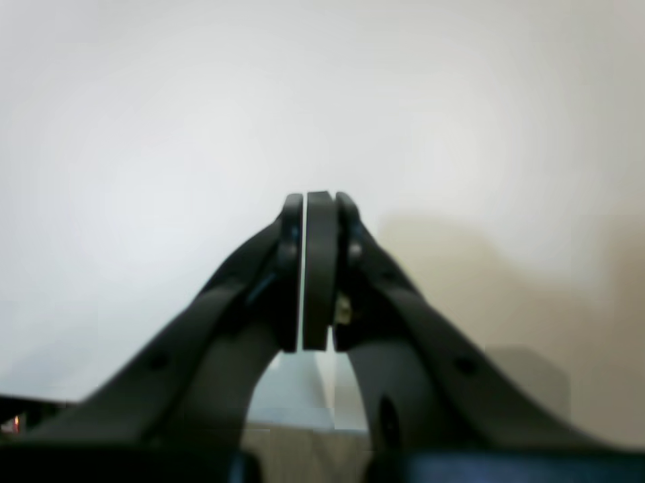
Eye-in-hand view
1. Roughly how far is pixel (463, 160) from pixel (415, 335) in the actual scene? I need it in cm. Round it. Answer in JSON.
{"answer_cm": 11}
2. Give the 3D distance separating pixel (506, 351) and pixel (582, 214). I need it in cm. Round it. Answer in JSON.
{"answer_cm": 6}
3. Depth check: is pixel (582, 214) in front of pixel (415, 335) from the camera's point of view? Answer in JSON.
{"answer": false}
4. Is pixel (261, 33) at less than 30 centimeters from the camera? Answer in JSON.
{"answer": true}
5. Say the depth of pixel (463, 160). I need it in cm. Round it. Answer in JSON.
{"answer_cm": 16}
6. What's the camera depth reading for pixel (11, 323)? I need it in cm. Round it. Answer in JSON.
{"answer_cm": 18}
